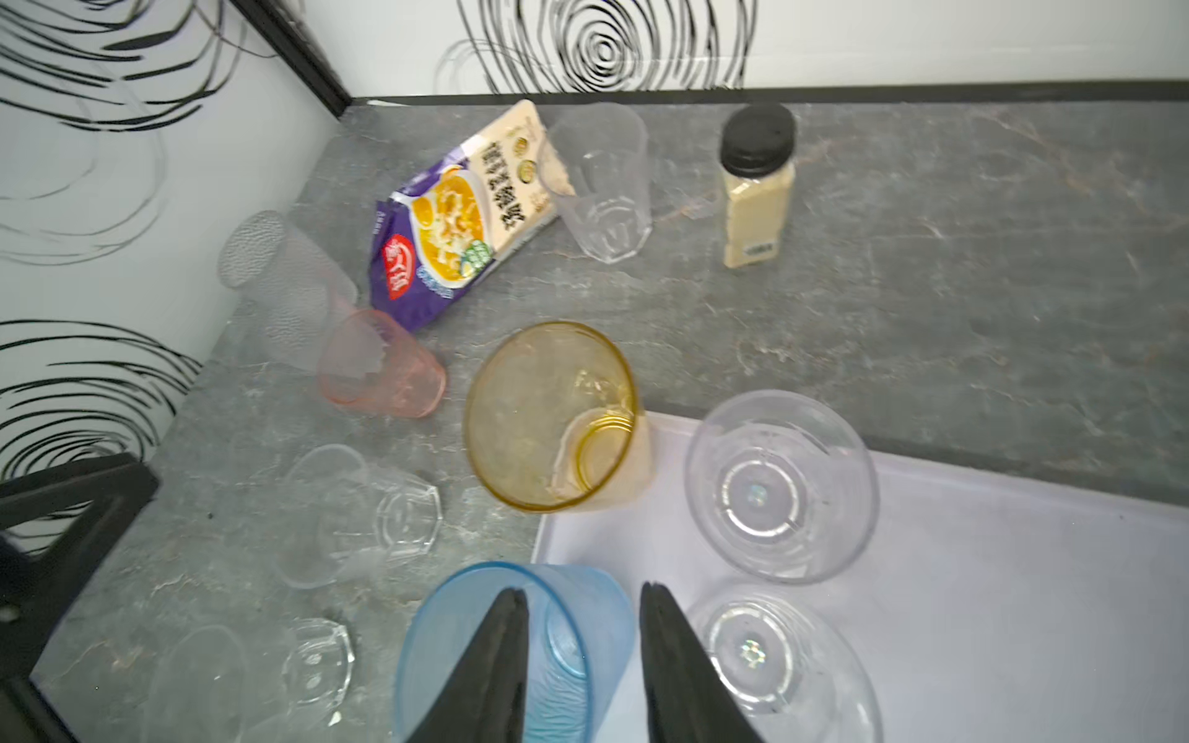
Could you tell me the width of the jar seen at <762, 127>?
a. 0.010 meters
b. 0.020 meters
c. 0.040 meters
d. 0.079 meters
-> c
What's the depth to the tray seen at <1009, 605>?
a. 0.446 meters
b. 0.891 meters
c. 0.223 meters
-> c
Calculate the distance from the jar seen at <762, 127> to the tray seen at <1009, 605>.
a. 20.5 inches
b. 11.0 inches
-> b
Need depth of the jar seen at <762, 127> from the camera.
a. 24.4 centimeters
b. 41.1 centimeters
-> a
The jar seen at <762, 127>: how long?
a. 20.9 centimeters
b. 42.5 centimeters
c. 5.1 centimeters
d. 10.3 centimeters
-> d
